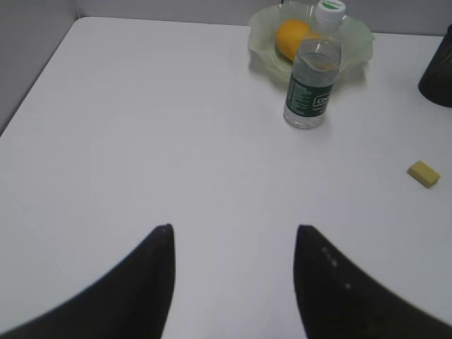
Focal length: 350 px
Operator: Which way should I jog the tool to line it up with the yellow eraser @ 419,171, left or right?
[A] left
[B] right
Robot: B
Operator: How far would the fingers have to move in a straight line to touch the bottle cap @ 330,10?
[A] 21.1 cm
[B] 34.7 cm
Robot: B
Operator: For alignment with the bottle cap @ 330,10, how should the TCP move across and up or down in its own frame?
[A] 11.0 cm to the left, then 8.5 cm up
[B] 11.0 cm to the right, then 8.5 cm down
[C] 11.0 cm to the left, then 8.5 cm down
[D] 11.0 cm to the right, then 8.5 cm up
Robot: D
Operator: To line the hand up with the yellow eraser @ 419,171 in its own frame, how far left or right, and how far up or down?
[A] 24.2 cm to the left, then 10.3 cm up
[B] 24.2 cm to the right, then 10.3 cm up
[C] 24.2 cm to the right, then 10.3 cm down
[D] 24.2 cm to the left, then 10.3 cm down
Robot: C
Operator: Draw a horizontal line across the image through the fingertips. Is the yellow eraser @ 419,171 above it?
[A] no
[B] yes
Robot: B
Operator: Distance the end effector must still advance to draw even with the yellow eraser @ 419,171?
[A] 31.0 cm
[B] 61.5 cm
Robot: A
